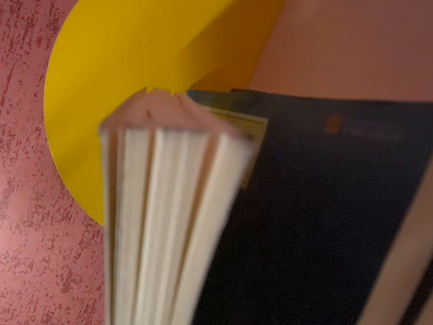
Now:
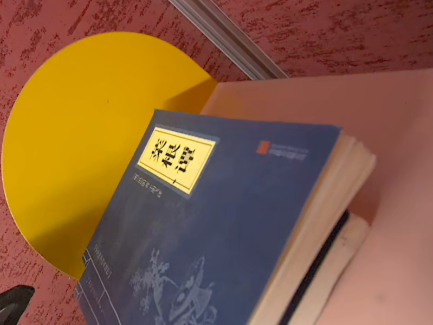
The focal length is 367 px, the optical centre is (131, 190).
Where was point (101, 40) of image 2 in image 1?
out of view
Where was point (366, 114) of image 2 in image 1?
out of view
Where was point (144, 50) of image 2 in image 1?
out of view
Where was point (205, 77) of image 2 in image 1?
out of view
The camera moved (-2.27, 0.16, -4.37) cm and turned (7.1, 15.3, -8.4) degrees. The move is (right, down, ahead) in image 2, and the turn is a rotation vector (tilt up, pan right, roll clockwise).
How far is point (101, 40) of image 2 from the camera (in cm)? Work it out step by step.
In image 1: out of view, so can't triangulate
Estimated depth ≈ 28.3 cm
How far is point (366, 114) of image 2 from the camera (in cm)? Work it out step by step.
In image 1: out of view, so can't triangulate
Estimated depth ≈ 17.2 cm
